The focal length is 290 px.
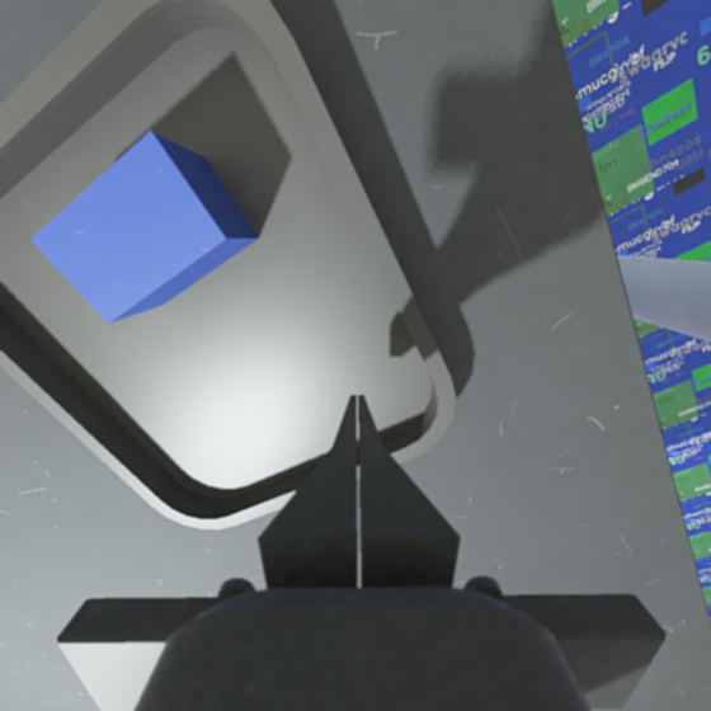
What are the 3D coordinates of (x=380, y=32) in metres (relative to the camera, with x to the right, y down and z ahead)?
(0.008, -0.110, 0.097)

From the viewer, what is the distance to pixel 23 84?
0.093 meters

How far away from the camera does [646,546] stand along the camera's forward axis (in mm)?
188

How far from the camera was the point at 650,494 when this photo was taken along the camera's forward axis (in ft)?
0.560

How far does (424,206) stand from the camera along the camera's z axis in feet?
0.384

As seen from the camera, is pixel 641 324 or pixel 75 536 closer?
pixel 75 536

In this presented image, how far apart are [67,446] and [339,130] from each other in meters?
0.231

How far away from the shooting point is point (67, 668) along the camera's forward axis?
290 mm

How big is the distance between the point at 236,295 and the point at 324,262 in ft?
0.143

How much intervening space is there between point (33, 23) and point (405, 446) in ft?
0.714

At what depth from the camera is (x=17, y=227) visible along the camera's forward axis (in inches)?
4.89

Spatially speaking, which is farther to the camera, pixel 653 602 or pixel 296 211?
pixel 653 602

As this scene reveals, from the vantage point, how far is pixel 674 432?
37.62 inches

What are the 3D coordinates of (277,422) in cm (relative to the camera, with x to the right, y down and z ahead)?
(-4.3, 3.7, 15.8)

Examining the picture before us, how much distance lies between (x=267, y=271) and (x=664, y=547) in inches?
11.76

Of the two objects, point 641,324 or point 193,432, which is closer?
point 193,432

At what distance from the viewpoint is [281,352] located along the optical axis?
14.2 centimetres
